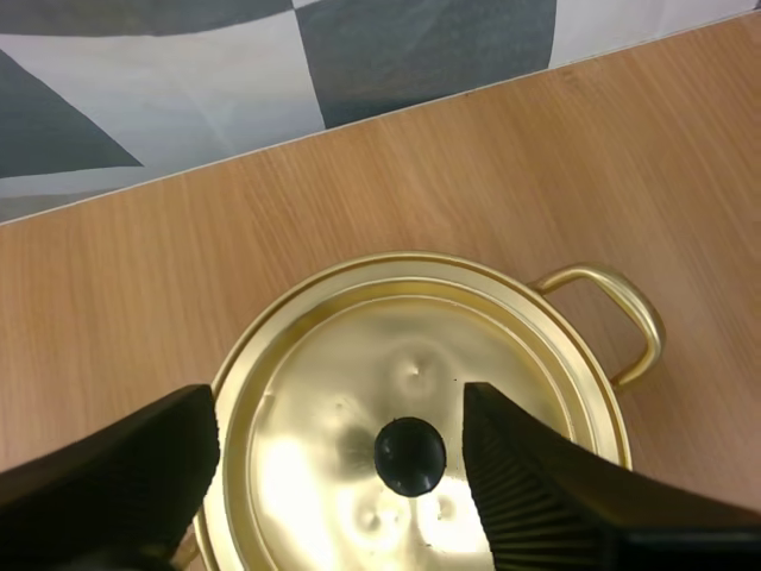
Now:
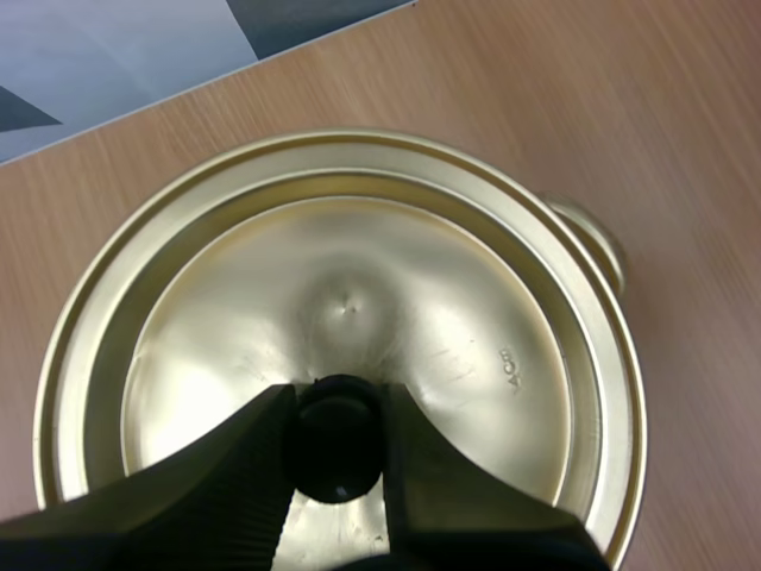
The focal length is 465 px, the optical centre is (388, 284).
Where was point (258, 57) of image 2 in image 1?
[327, 125]
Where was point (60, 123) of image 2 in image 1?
[142, 165]
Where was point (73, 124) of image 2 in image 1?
[152, 167]
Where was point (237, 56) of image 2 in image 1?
[307, 123]
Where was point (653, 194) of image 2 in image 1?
[676, 275]
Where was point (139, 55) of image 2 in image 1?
[227, 116]
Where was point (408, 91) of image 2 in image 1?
[457, 165]
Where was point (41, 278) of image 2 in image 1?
[113, 298]
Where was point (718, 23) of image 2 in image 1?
[737, 131]
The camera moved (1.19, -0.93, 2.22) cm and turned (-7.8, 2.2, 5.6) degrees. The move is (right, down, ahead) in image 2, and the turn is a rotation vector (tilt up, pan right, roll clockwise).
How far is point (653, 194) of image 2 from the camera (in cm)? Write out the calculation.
In image 1: (676, 275)
Lens distortion: small
With the camera's turn undone = (676, 275) rotated by (7.8, -2.2, -5.6) degrees = (651, 185)
Shift in y = 185 - 194 = -9 px, too small to triangulate
Estimated depth ≈ 25.1 cm
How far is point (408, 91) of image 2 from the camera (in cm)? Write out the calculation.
In image 1: (457, 165)
Lens distortion: small
With the camera's turn undone = (457, 165) rotated by (7.8, -2.2, -5.6) degrees = (426, 90)
Shift in x = 426 - 408 = 18 px
Pixels from centre = 426 - 388 = 38 px
Depth = (focal length × move right - pixels from centre × move ahead) / shift = (465 × 1.19 - 38 × 2.22) / 18 = (553.35 - 84.36) / 18 = 468.99 / 18 = 26.1 cm
